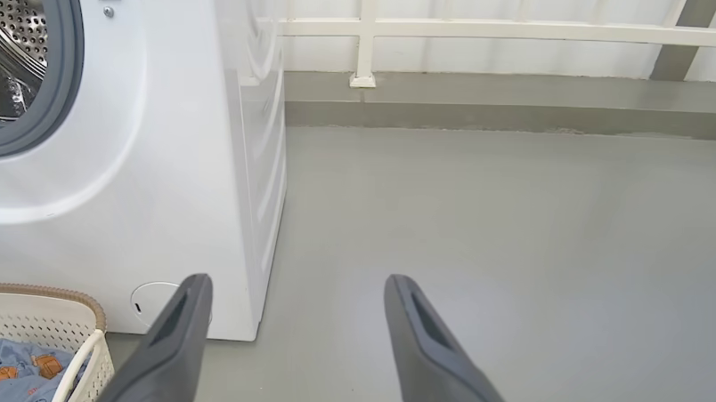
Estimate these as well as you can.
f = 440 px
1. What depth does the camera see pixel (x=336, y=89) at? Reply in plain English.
I'd say 1189 millimeters.
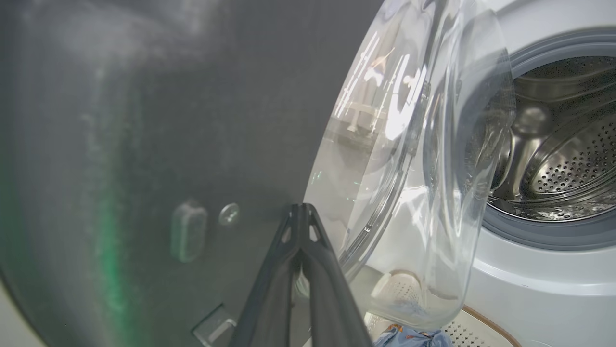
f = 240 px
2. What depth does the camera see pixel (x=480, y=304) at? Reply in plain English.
I'd say 450 millimeters.
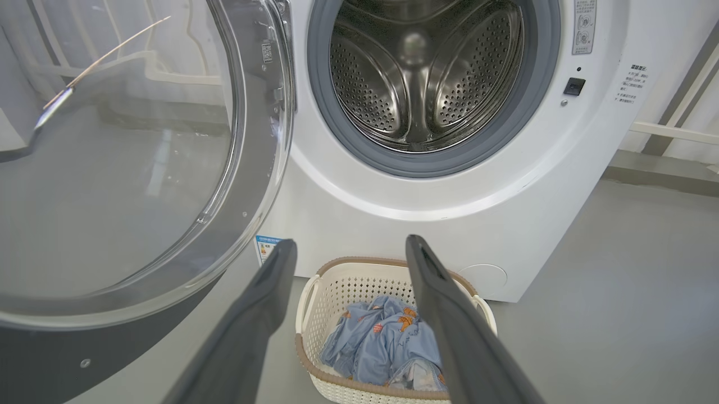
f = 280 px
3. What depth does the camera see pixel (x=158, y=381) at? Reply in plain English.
I'd say 434 millimeters.
